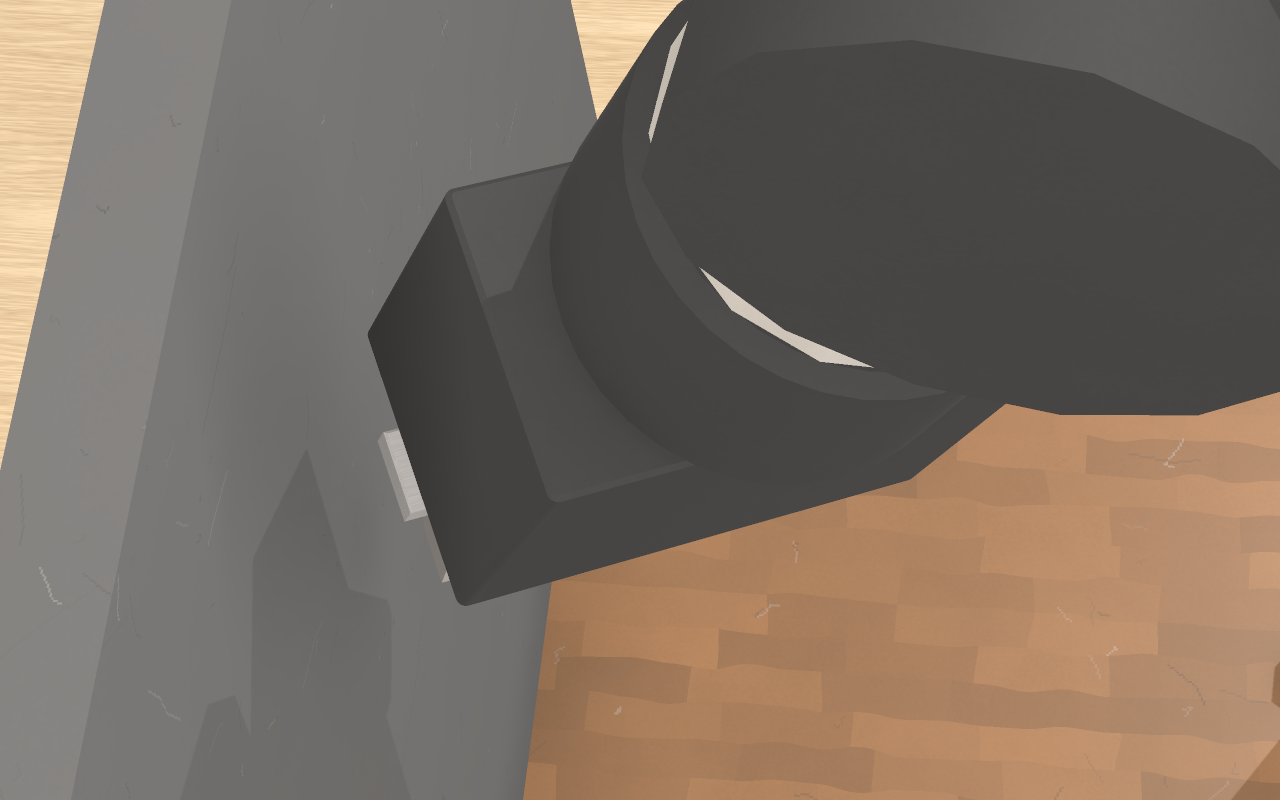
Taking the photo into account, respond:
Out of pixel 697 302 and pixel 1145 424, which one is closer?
pixel 697 302

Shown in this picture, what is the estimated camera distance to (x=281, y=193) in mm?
469

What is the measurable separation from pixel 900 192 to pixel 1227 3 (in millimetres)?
42

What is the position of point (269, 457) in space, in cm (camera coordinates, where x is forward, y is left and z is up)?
(47.1, 6.2, -1.0)

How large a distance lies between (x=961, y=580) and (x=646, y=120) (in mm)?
384

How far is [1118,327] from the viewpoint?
0.32 meters

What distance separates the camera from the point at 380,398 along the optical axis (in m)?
0.55

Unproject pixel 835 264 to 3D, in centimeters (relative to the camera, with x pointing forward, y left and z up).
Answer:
(32.4, -2.2, 1.5)

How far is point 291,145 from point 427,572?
0.15m

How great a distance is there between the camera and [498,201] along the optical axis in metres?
0.42

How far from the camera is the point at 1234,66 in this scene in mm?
279

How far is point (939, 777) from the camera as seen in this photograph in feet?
2.38

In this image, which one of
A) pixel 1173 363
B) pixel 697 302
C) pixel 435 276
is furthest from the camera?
pixel 435 276

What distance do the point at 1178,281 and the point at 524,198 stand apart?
0.14 meters

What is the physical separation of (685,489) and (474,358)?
39 millimetres

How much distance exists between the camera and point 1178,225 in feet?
0.97

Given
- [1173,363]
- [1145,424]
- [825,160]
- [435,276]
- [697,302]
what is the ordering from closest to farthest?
[825,160], [1173,363], [697,302], [435,276], [1145,424]

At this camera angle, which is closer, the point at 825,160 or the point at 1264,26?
the point at 1264,26

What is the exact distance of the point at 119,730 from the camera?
1.314ft

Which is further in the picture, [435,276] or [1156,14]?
[435,276]

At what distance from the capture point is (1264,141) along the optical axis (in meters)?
0.28

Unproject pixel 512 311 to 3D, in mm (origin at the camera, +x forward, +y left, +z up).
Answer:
(419, 19, 13)

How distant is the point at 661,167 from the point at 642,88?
7.4 cm
